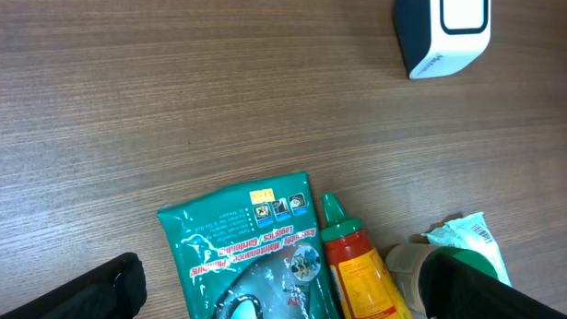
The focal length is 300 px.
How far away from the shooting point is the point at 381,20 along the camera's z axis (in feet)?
1.25

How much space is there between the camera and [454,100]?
1.271 ft

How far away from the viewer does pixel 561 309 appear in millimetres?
370

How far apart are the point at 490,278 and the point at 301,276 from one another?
0.705ft

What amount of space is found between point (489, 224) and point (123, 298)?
41.4cm

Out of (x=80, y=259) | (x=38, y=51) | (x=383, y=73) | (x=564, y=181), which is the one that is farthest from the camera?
(x=564, y=181)

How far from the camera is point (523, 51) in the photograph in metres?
0.45

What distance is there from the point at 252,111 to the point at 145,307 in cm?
20.2

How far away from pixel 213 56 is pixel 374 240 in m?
0.26

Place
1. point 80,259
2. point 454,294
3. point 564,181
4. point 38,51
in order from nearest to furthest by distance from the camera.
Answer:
point 454,294, point 80,259, point 38,51, point 564,181

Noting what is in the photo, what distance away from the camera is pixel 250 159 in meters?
0.30

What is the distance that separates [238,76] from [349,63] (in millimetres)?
135

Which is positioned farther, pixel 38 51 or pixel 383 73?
pixel 383 73

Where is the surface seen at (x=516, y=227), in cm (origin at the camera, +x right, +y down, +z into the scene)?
(30.0, 8.7, 37.6)

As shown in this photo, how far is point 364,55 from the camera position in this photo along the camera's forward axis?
36.2cm

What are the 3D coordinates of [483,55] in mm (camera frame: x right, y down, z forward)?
(285, -148, 420)

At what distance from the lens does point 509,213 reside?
14.84 inches

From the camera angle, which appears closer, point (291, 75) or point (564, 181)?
point (291, 75)

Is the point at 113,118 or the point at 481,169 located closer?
the point at 113,118

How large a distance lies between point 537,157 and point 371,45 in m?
0.29

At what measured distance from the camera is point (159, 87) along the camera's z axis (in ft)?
0.94

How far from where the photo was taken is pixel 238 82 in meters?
0.31

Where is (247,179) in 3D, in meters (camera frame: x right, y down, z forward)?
(-0.035, 0.019, 0.294)
